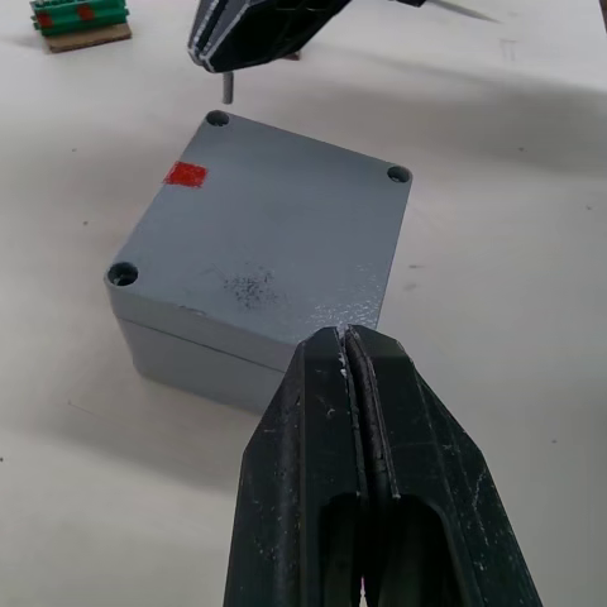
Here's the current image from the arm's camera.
Measure the width of the lid from the image.
about 0.066 m
Checking: how far is the lid from my camera right now?
about 0.136 m
